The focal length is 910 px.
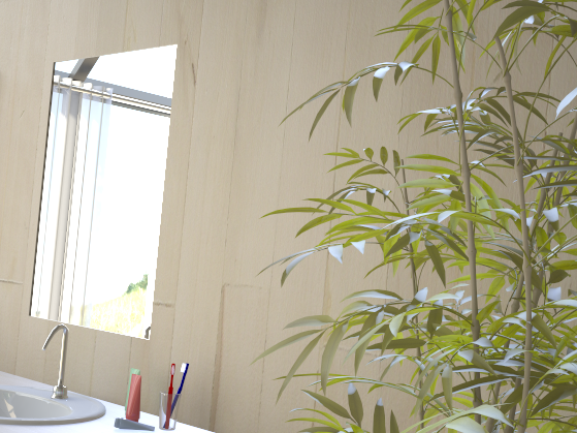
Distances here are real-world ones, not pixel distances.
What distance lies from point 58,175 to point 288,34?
3.53 ft

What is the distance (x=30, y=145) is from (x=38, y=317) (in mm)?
602

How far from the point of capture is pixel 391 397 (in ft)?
6.68

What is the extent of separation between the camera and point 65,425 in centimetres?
234

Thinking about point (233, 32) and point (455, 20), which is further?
point (233, 32)

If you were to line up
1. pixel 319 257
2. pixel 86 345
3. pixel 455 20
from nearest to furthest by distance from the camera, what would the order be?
pixel 455 20 < pixel 319 257 < pixel 86 345

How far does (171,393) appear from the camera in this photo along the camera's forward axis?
94.1 inches

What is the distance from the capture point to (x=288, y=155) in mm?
2329

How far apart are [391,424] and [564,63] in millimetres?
860

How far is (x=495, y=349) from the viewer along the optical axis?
3.78 feet

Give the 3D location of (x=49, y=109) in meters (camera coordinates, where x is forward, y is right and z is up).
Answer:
(3.12, -0.81, 0.36)

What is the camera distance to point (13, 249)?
3.19m

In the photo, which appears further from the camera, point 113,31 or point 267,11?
point 113,31

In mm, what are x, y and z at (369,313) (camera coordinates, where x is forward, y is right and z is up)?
(1544, 136, -164)

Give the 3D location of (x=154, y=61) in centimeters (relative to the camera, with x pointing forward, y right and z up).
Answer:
(275, -40, 46)

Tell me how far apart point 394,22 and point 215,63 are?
618 millimetres

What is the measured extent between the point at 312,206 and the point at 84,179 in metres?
1.00

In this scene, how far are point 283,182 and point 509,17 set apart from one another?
1423 mm

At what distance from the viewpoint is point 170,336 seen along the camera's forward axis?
101 inches

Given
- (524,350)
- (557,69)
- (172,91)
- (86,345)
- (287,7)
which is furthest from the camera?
(86,345)

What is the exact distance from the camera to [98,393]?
2781 millimetres

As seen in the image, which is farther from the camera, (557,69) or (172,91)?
(172,91)

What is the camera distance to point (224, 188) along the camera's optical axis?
8.14 ft
